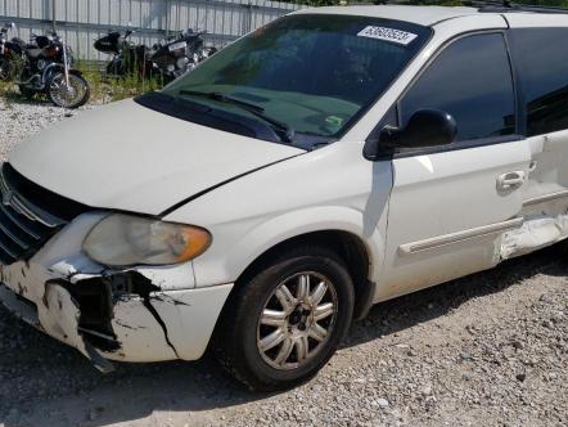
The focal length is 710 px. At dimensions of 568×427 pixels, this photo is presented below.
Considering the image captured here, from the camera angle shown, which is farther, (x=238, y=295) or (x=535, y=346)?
(x=535, y=346)

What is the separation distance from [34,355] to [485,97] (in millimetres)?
2816

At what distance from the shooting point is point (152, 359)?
310 centimetres

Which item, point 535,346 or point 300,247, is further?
point 535,346

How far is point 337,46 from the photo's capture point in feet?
13.3

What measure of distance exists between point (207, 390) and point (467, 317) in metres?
1.86

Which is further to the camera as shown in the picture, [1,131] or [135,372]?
[1,131]

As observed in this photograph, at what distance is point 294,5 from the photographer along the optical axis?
21.4m

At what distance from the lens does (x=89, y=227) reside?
300 cm

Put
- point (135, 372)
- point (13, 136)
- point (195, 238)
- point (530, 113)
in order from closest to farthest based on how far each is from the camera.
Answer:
point (195, 238) < point (135, 372) < point (530, 113) < point (13, 136)

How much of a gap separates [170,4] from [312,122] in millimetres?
16036

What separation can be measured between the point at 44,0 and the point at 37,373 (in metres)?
14.7

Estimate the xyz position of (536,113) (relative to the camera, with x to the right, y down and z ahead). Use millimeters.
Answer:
(1560, -615, 4306)

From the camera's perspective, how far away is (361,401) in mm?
3474

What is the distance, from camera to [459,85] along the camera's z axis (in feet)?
12.9

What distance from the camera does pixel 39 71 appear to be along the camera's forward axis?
36.9 feet

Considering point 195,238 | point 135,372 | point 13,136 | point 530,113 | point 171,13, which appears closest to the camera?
point 195,238

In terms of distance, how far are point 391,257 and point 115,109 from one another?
1816mm

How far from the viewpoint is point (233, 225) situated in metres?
3.02

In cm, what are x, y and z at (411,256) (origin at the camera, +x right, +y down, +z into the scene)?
(69, 23, 378)

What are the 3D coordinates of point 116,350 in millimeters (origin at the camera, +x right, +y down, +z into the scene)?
(-712, 583, 3053)

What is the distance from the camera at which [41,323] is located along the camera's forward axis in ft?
10.4

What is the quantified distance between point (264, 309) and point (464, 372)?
51.6 inches
